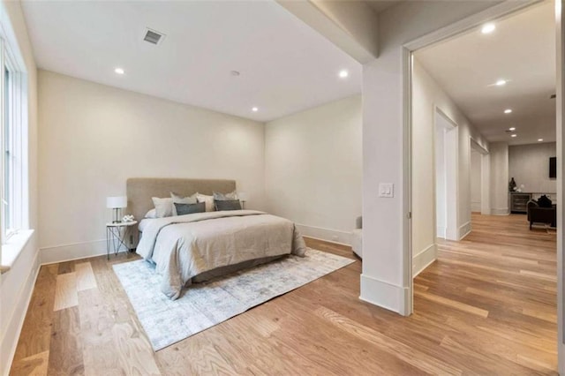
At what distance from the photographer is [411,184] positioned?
212 cm

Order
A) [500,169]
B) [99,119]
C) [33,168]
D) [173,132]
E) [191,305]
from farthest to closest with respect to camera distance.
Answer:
[500,169] → [173,132] → [99,119] → [33,168] → [191,305]

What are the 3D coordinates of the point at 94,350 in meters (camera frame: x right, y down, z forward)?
(-1.29, 1.12, 1.66)

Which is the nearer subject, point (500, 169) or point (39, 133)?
point (39, 133)

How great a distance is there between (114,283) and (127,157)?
2210 mm

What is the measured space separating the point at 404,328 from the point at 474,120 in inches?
231

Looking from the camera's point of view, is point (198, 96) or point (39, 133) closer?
point (39, 133)

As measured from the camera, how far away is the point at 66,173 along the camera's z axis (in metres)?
3.55

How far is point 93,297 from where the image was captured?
244cm

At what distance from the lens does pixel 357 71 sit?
337 cm

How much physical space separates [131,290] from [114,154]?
2.46 metres

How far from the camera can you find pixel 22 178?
8.66 ft

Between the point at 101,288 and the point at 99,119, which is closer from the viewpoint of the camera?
the point at 101,288

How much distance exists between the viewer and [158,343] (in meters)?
1.72

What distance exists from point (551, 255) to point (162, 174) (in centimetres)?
651

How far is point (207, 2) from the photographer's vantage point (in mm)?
2096

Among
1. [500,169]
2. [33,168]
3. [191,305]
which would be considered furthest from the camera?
[500,169]

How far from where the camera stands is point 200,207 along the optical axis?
163 inches

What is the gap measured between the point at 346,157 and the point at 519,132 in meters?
6.24

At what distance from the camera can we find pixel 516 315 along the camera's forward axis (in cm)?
209

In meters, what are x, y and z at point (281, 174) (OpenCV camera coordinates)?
(-0.03, -0.32, 5.75)

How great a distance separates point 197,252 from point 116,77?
2.94 m

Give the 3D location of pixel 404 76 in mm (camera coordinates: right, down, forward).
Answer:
(1055, -964, 2088)
